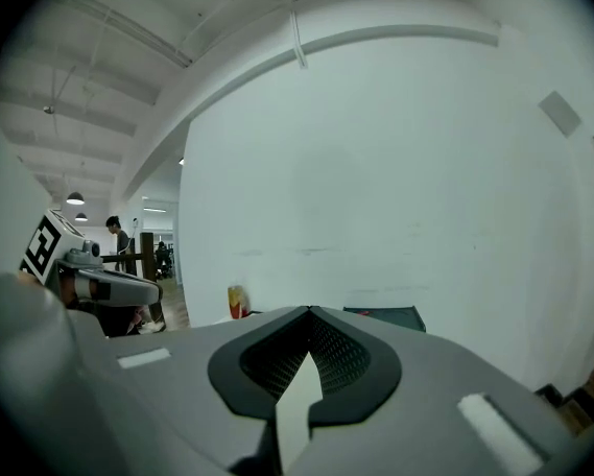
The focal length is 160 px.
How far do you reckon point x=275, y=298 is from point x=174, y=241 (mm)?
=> 4491 millimeters.
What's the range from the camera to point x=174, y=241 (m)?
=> 3.758 meters.
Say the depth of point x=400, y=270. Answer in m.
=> 0.428 meters.
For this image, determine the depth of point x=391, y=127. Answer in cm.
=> 41.5 centimeters.
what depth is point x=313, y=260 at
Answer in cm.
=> 55.4 centimeters.
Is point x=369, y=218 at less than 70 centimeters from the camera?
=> Yes.
